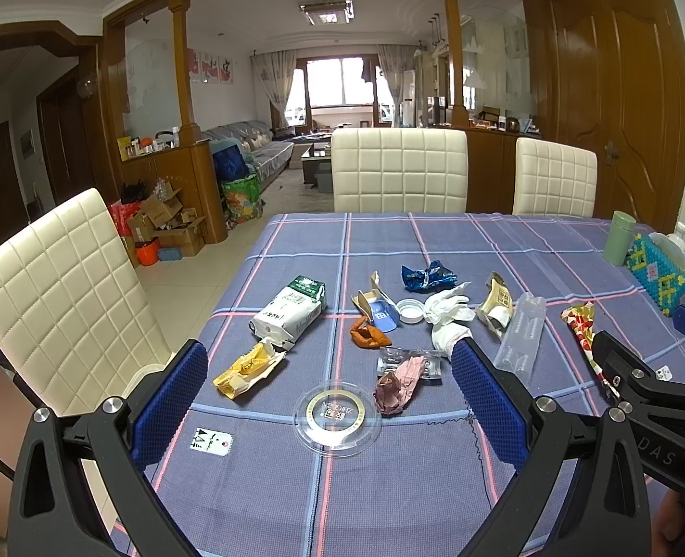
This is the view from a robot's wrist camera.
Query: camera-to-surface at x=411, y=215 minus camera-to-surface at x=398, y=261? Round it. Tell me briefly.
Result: About 7 inches further away.
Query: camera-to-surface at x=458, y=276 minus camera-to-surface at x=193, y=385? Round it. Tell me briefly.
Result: About 15 inches further away.
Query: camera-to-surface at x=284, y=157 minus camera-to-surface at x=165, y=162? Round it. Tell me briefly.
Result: About 88 inches further away.
